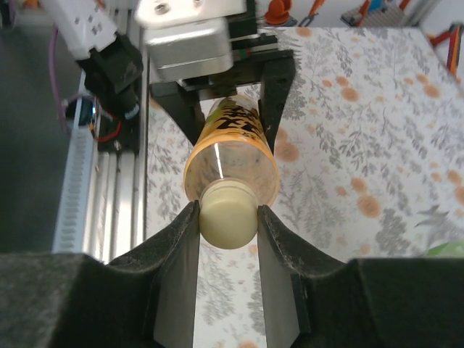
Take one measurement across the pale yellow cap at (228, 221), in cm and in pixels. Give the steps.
True size ≈ 3.6 cm
Opposite edges: (228, 179), (228, 249)
Size in the image = 249 - 179 = 70 px
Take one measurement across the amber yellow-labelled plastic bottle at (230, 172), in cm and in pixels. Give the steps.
True size ≈ 5.8 cm
Opposite edges: (185, 187), (273, 159)
Size in the image = √((273 - 185)² + (187 - 159)²) = 92 px
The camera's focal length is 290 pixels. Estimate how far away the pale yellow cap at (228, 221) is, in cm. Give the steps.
Depth = focal length × true size / size in the image = 290 × 3.6 / 70 = 14.9 cm
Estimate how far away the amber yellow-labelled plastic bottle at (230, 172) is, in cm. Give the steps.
Depth = focal length × true size / size in the image = 290 × 5.8 / 92 = 18.3 cm
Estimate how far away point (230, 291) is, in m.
0.41
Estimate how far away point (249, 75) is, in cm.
21.9
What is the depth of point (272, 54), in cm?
19.2
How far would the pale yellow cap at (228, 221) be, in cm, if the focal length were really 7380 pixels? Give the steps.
Depth = focal length × true size / size in the image = 7380 × 3.6 / 70 = 379.5 cm
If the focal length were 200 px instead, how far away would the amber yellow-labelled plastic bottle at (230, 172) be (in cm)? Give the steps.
Depth = focal length × true size / size in the image = 200 × 5.8 / 92 = 12.6 cm
